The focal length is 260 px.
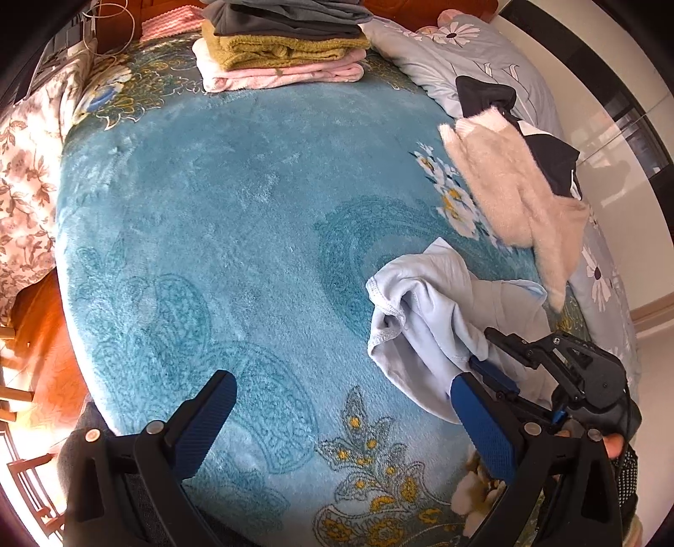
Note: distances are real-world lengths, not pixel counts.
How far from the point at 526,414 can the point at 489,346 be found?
79mm

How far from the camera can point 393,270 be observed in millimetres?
195

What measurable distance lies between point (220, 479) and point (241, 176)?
269 mm

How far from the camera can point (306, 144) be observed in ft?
0.892

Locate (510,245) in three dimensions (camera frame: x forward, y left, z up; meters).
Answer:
(0.350, -0.275, 0.084)

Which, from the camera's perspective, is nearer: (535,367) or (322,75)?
(535,367)

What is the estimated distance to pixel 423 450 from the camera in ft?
0.650

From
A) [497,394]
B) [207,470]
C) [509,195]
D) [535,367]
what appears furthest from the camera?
[509,195]

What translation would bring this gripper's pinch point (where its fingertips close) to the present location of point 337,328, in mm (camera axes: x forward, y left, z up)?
(78, 3, 9)

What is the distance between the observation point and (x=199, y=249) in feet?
0.619

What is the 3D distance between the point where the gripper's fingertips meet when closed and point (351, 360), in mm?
76

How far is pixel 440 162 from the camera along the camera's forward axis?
14.67 inches

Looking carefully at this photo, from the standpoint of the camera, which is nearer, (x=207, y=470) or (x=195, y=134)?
(x=207, y=470)

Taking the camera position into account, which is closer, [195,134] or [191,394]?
[191,394]

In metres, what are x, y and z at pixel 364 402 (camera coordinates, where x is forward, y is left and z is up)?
(0.197, -0.019, -0.086)

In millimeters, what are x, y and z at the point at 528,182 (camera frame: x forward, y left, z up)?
(304, -298, 182)

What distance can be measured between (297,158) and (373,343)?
0.218m

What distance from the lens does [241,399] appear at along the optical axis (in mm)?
167

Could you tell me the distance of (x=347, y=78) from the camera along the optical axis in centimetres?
36.2

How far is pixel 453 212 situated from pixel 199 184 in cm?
32.1

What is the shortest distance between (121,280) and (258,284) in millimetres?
123

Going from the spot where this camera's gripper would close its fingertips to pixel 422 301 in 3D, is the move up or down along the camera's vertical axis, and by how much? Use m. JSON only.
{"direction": "up", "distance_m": 0.031}

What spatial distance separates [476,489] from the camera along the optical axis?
0.199m

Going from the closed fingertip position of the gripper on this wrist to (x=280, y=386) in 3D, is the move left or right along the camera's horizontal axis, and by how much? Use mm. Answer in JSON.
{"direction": "left", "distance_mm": 44}

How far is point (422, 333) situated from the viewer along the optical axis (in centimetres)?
21.0

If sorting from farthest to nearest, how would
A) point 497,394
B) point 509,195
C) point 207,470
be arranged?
point 509,195 > point 497,394 > point 207,470

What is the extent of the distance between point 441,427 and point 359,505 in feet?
0.345
